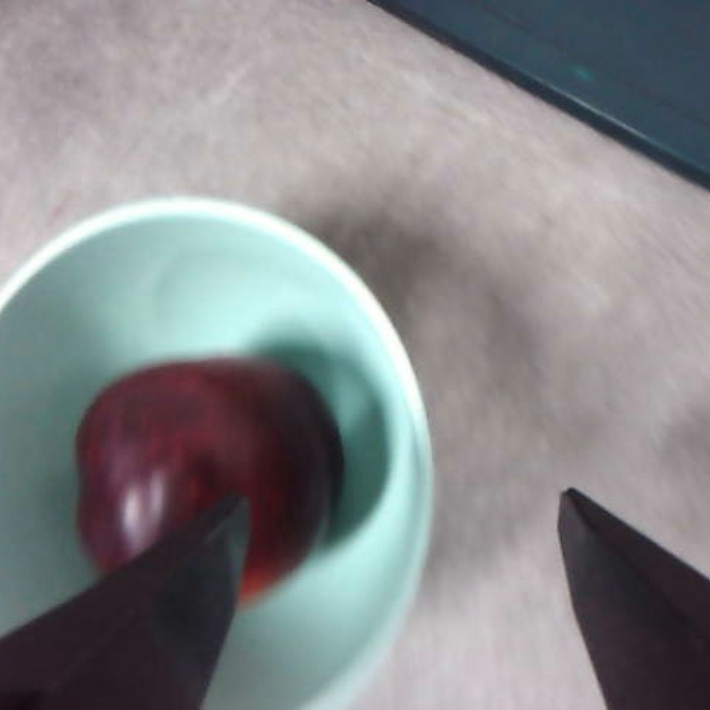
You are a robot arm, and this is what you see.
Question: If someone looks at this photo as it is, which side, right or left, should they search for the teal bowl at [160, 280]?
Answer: Left.

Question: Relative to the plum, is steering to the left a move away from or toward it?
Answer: Toward.

